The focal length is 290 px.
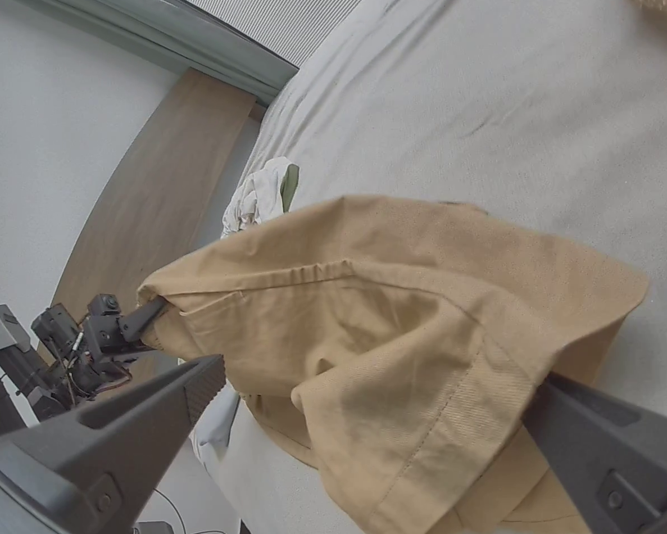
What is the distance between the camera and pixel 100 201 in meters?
0.885

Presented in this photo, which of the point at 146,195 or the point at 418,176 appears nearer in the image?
the point at 418,176

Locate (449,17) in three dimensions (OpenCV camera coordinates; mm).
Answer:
(153, -331, 281)

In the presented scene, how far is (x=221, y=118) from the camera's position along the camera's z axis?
1.200 meters

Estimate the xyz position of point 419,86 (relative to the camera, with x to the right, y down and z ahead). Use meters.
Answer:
(0.103, -0.216, 0.299)

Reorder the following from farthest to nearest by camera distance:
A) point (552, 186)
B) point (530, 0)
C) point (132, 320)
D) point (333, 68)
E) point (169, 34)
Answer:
point (169, 34) > point (333, 68) > point (132, 320) > point (530, 0) > point (552, 186)

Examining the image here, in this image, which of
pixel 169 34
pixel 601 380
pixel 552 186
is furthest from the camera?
pixel 169 34

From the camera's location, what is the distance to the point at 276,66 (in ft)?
3.767

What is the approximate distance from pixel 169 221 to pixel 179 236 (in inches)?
2.79

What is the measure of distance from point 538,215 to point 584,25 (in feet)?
0.548

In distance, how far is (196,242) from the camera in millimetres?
1060

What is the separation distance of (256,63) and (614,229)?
1.456m

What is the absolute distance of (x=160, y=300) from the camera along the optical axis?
0.274 metres

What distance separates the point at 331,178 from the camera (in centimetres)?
43.0

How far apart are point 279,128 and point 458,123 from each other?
0.794m

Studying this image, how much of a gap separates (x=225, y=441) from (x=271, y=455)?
17.7cm

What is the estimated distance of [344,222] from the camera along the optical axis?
20.9 centimetres

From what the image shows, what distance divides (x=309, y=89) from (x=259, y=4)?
0.666m

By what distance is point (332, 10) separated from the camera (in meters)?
0.915

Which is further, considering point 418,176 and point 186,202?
point 186,202

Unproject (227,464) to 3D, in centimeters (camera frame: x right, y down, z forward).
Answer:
(-17.6, 33.1, 43.5)

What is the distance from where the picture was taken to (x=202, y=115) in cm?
115.0

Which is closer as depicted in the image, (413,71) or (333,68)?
(413,71)
